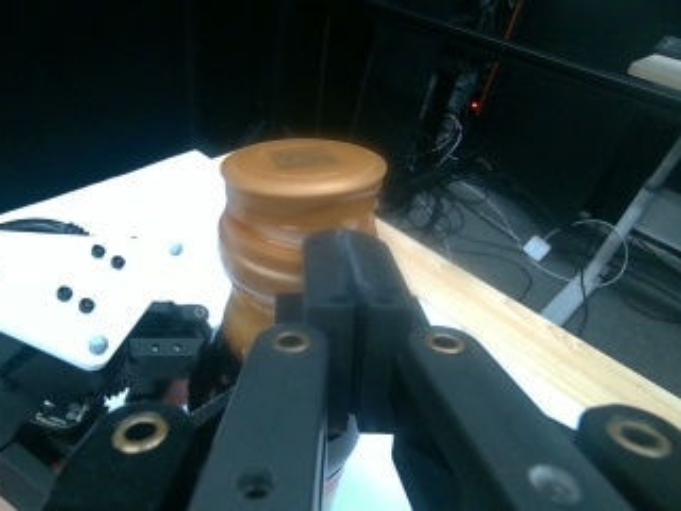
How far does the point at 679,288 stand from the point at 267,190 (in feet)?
6.710

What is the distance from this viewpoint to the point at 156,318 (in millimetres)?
191

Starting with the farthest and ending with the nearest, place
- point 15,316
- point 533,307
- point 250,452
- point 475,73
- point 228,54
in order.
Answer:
point 475,73 → point 533,307 → point 228,54 → point 15,316 → point 250,452

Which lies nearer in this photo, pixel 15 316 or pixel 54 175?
pixel 15 316

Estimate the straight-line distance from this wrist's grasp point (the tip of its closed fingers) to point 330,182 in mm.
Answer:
24

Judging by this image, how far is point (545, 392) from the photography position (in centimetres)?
37.9

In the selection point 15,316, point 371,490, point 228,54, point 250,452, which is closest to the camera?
point 250,452

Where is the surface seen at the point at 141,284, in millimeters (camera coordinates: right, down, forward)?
(-61, 9, 137)

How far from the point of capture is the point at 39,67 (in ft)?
3.003

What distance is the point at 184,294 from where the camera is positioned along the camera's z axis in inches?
15.47

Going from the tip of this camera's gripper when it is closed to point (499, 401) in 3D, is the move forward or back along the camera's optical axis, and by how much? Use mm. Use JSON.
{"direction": "back", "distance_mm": 53}

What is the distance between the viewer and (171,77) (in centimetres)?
116.2

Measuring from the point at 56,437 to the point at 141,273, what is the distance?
2.15 inches

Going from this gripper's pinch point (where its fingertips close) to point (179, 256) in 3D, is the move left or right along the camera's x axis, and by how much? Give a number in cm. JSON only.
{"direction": "left", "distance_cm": 5.5}

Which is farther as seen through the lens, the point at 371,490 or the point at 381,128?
the point at 381,128

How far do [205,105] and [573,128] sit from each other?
121.2 centimetres

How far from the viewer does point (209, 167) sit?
560mm

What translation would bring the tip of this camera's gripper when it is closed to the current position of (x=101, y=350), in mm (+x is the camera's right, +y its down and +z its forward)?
(-63, 19, 5)

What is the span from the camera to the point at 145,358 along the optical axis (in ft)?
0.572

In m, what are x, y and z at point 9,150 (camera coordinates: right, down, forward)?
(-0.722, -0.230, 0.947)

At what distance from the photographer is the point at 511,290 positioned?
1.547m

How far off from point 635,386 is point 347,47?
3.788 ft

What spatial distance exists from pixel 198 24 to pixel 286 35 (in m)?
0.232

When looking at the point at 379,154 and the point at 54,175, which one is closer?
the point at 54,175

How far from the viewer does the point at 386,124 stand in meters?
1.504

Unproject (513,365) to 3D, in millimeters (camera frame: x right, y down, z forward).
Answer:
(146, 93, 405)

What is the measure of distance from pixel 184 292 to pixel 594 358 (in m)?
0.378
